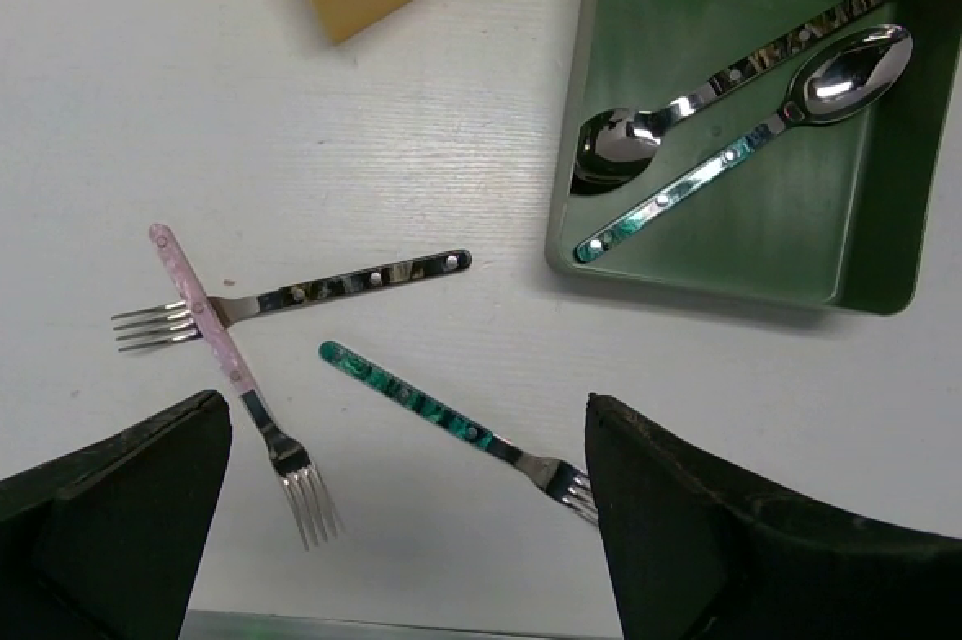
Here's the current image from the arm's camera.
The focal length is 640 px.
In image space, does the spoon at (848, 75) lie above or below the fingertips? above
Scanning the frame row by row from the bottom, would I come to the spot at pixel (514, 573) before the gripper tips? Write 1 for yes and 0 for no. 1
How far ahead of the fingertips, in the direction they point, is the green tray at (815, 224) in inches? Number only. 8.3
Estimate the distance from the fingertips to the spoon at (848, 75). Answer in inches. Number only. 13.7
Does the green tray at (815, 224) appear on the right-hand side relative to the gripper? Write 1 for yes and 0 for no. 1
